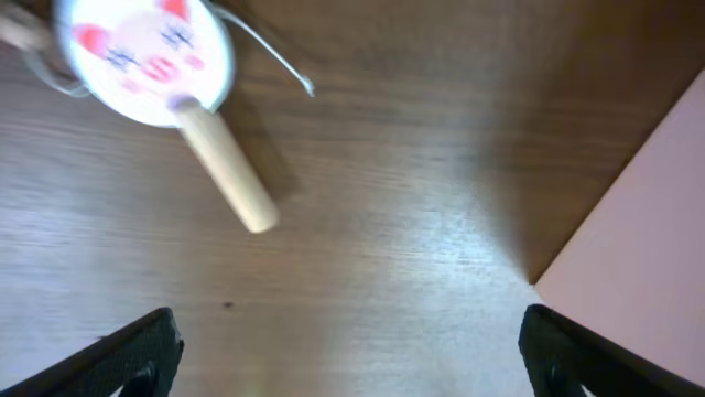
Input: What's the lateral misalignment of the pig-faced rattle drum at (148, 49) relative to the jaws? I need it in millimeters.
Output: The lateral move that lines the hand up with the pig-faced rattle drum at (148, 49) is 66 mm to the left.
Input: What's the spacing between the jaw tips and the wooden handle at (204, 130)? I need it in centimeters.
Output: The gap between the jaw tips and the wooden handle at (204, 130) is about 8.8 cm.
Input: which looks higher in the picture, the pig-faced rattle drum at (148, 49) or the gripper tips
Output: The pig-faced rattle drum at (148, 49) is higher in the picture.
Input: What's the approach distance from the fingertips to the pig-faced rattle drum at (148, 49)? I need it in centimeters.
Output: Counting only the direction the gripper points, the pig-faced rattle drum at (148, 49) is ahead of the jaw tips by 5.4 cm.
